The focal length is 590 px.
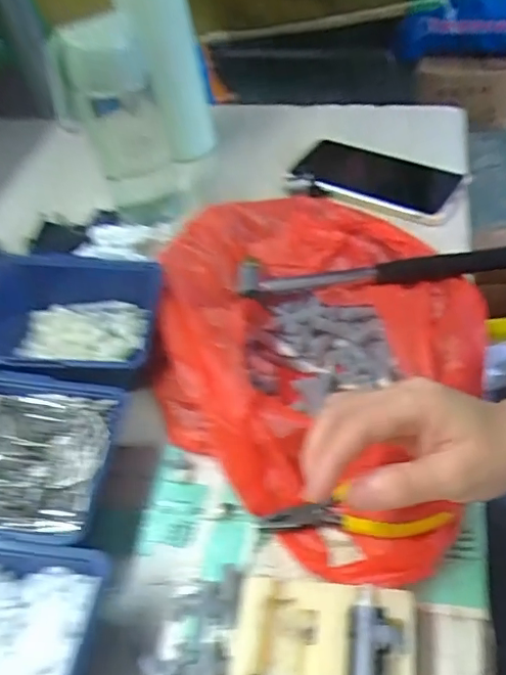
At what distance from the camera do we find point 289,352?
418mm

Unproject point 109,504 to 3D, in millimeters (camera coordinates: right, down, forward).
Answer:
(-90, 107, 369)

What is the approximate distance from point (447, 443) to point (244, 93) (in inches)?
71.46

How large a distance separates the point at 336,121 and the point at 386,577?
515 millimetres

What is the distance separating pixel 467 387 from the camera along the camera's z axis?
0.383 metres

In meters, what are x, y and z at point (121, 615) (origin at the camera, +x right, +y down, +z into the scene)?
(-0.074, 0.156, 0.318)

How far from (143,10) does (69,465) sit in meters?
0.403

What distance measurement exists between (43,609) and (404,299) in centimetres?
30.4

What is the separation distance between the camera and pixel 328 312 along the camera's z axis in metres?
0.449

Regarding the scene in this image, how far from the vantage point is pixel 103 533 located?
1.147 feet

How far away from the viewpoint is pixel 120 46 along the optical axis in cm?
50.1

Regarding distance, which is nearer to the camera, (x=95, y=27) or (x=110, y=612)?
(x=110, y=612)

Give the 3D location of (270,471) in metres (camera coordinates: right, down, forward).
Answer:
(0.011, 0.084, 0.354)

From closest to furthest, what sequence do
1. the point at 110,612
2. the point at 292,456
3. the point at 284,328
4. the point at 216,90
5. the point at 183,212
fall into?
the point at 110,612 → the point at 292,456 → the point at 284,328 → the point at 183,212 → the point at 216,90

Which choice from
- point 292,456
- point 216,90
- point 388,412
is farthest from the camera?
point 216,90

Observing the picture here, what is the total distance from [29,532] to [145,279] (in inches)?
8.45

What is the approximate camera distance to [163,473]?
382mm

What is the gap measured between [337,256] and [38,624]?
327 mm

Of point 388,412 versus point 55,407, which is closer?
point 388,412

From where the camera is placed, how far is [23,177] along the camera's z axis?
2.457 ft

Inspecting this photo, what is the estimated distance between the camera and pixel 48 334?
46.3 centimetres

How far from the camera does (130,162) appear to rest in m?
0.545

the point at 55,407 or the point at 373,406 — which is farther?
the point at 55,407
